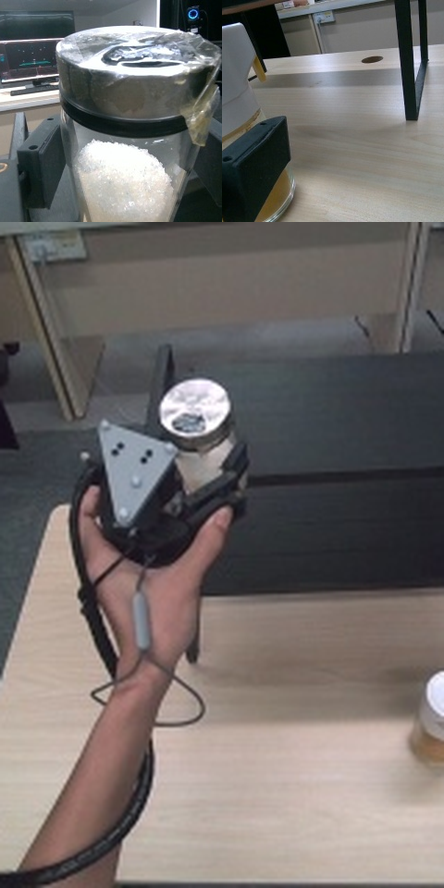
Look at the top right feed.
The depth of the spot at (348, 105) exceeds that of the spot at (350, 213) by 18.2 centimeters.
The camera is separated from the spot at (415, 201) by 16.9 centimeters.
Looking through the camera, the spot at (380, 176) is about 20.3 centimeters away.
Straight-line distance, the spot at (415, 201) to the spot at (423, 120): 13.0 centimeters.
Measured from the camera, the spot at (386, 156) is 22.7 centimeters away.
From the look of it, the spot at (423, 120) is 26.7 centimeters from the camera.
